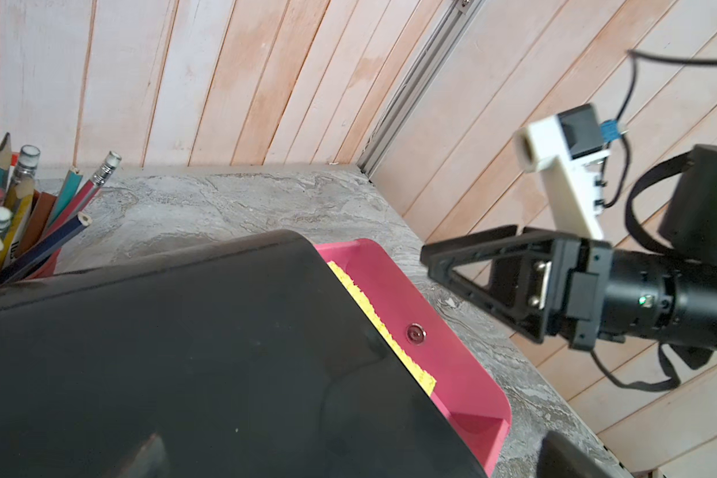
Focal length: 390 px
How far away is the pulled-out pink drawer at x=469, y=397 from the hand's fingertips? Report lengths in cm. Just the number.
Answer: 23.8
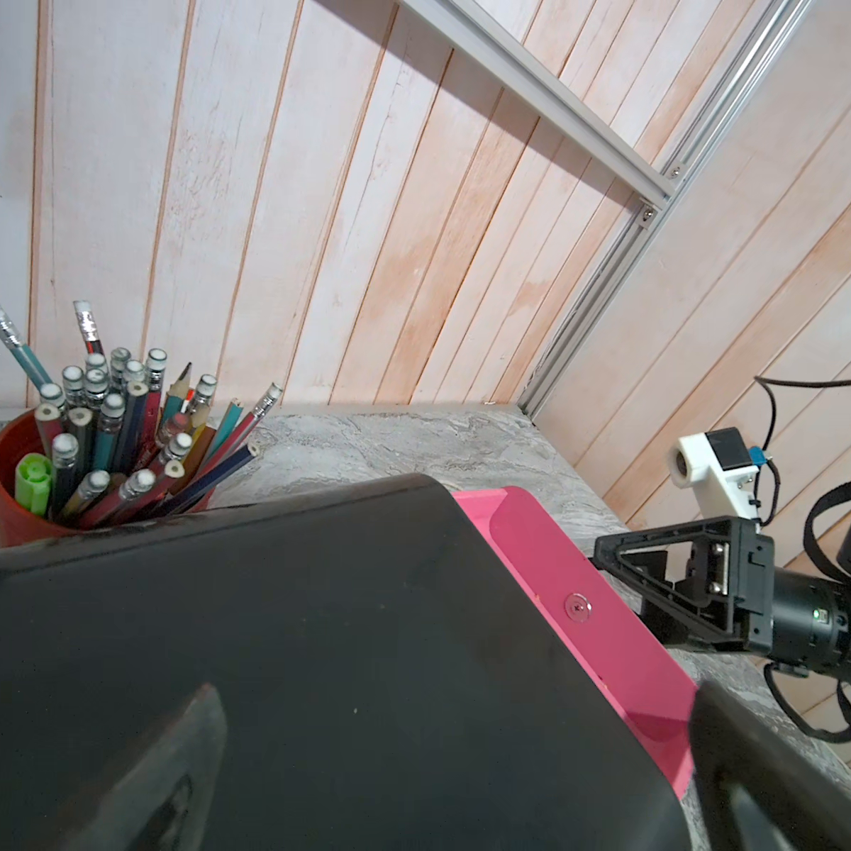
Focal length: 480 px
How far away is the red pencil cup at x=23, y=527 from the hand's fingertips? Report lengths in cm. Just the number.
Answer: 21.4
